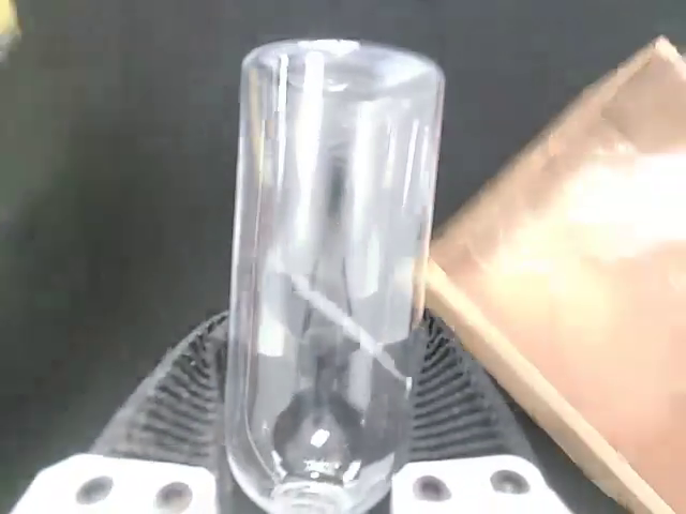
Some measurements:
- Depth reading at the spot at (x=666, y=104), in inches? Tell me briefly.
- 9.3 inches from the camera.
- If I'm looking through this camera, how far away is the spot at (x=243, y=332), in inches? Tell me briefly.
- Around 4.2 inches.
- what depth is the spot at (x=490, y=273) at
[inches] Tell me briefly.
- The depth is 9.8 inches.
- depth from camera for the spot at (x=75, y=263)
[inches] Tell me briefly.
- The depth is 9.1 inches.
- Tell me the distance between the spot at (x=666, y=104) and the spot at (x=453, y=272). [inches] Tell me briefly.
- I get 5.1 inches.
